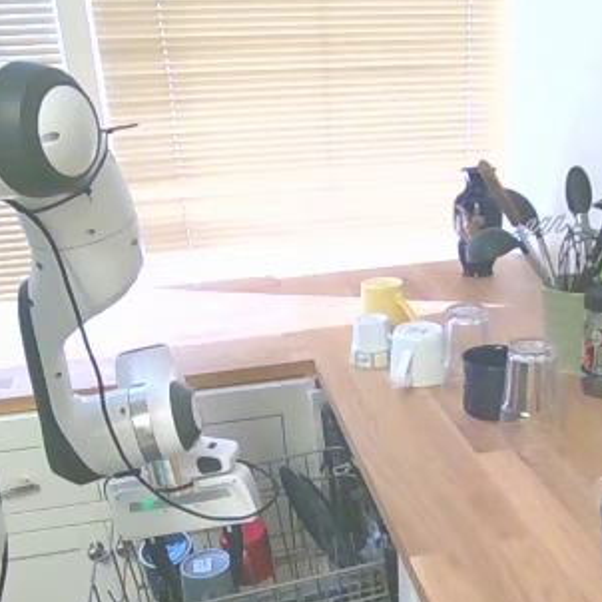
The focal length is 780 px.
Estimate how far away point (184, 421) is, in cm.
90.9
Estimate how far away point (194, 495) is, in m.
1.04
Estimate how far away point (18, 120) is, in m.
0.58
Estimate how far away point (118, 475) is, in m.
1.05
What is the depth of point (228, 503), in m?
1.04
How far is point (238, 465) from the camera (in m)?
1.04
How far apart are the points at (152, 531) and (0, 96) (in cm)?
63.0
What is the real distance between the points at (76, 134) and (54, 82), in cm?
4.0
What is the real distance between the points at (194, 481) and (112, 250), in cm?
37.3
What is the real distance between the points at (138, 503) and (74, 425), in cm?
20.3
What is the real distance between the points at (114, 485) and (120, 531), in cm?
6.3
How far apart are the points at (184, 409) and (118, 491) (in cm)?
21.0
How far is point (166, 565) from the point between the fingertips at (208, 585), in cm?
6.5
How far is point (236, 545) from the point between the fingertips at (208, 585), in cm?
8.1
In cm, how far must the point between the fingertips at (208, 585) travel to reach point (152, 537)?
10.5
